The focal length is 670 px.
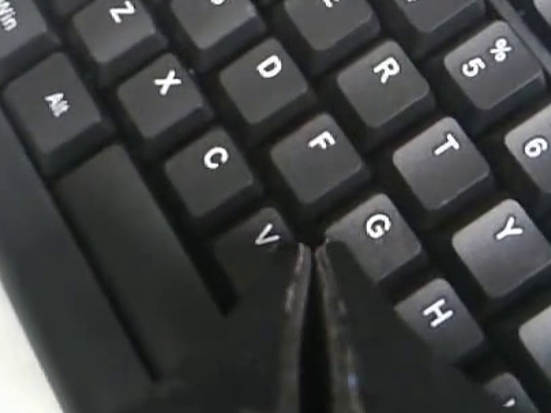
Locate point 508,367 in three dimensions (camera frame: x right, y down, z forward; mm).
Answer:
(41, 28, 121)

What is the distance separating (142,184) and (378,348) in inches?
2.73

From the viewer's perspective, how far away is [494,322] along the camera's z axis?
122 mm

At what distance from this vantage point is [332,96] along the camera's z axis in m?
0.131

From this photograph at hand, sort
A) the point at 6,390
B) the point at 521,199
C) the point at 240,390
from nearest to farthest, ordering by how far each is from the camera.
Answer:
the point at 240,390, the point at 521,199, the point at 6,390

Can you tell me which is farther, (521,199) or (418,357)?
(521,199)

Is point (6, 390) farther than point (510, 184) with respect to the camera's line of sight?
Yes

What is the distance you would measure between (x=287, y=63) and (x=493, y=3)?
4.3 centimetres

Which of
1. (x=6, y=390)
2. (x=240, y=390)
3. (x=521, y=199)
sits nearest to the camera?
(x=240, y=390)

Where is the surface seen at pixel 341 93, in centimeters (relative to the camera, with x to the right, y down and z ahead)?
(1.3, -2.2, 13.0)

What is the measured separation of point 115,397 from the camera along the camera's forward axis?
133mm

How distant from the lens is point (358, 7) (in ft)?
0.431

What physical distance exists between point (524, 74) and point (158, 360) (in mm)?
88

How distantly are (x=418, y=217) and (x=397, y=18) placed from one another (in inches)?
1.57

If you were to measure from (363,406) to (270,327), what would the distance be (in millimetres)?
22

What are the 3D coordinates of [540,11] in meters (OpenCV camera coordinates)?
(0.051, -0.037, 0.125)

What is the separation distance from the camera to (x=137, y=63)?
0.453 ft

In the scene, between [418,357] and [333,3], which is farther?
[333,3]

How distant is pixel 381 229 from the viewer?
126 millimetres

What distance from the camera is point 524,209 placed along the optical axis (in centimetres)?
12.4

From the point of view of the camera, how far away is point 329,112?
0.131m

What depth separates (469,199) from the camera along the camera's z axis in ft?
0.410
